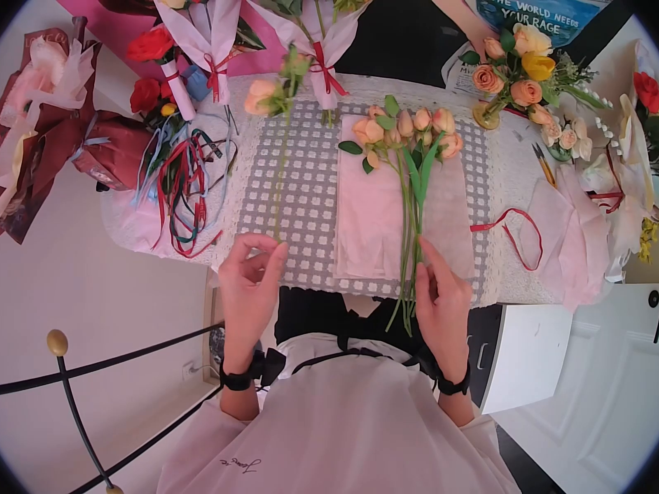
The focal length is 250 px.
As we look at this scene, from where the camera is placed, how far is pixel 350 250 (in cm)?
35.3

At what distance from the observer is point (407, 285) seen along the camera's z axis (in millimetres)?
357

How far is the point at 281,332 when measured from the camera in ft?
2.308

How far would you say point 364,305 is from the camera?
78.3 centimetres

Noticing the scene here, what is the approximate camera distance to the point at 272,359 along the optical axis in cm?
32.8

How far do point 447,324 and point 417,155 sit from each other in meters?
0.249

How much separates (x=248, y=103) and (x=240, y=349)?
30.0 cm

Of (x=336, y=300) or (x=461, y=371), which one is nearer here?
(x=461, y=371)

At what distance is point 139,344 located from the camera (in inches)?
57.55

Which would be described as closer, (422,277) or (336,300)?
(422,277)

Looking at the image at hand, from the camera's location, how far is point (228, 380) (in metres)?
0.291

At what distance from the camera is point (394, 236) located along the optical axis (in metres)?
0.363

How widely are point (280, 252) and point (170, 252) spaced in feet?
0.849

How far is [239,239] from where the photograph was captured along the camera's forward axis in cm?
28.0

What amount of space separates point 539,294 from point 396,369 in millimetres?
333

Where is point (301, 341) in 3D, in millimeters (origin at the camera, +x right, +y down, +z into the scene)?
(-69, 240, 606)

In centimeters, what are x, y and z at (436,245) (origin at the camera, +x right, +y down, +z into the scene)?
(15.8, -0.2, 35.1)

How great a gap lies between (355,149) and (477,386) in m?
0.907

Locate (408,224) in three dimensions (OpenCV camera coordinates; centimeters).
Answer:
(11.7, -3.4, 36.0)

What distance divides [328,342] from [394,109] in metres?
0.520
